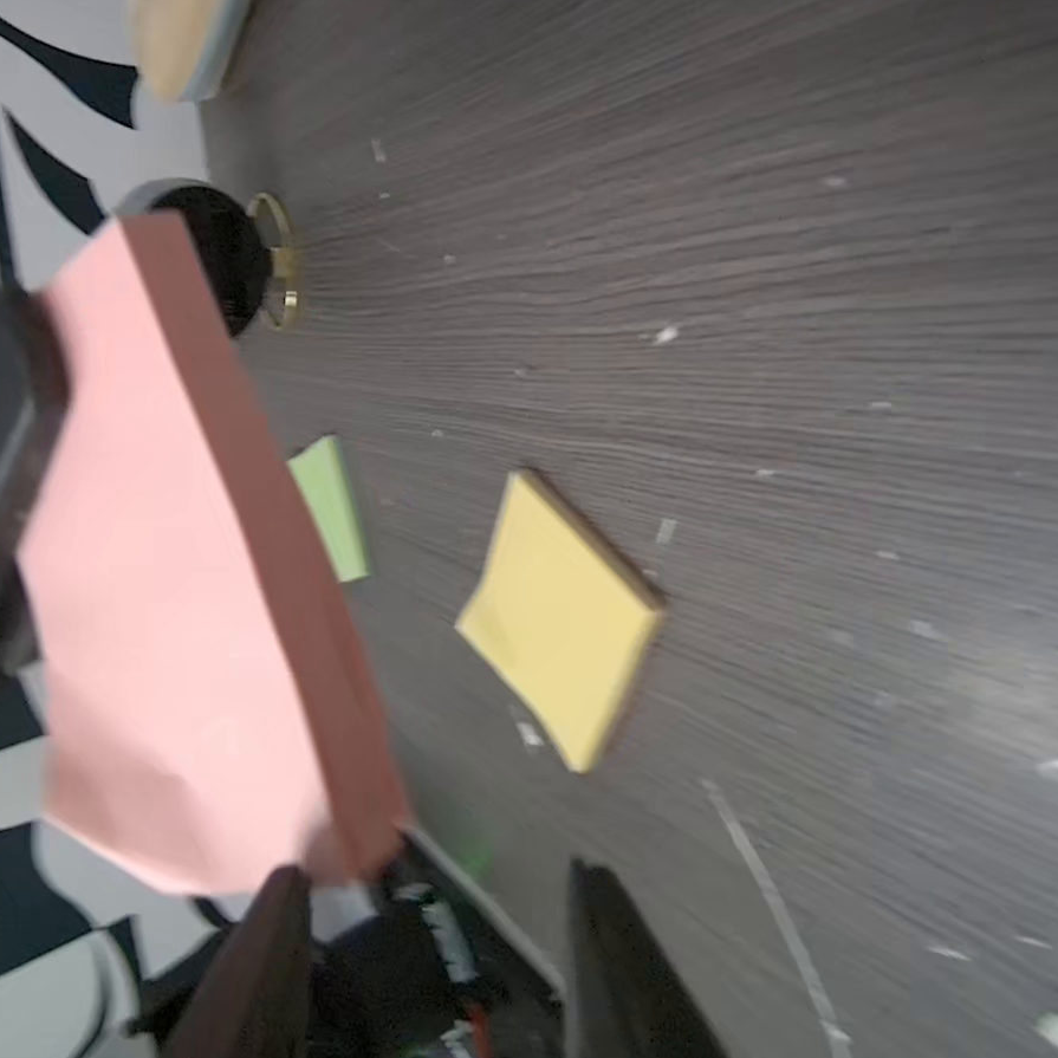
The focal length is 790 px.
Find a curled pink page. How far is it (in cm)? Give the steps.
Location: (222, 770)
Opposite edges: (163, 213), (234, 891)
Apparent size = sqrt((234 - 163)**2 + (891 - 213)**2) = 682 px
Physical size ~ 7.8 cm
Depth = focal length * physical size / apparent size = 790 * 7.8 / 682 = 9.0 cm
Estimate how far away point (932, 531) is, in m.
0.18
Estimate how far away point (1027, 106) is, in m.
0.15
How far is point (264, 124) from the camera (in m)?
0.46
